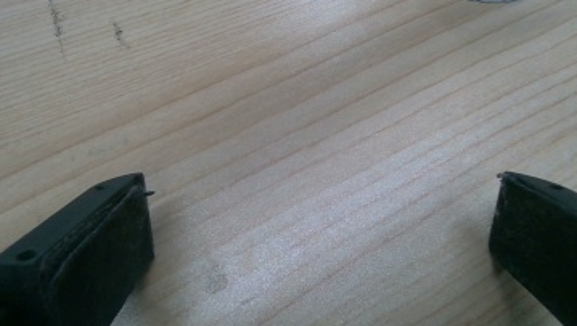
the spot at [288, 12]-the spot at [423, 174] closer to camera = The spot at [423, 174].
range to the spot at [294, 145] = 110 mm.
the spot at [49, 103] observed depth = 117 mm.
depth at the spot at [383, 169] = 106 mm.
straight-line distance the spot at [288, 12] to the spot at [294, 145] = 60 mm.
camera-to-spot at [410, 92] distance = 119 mm.
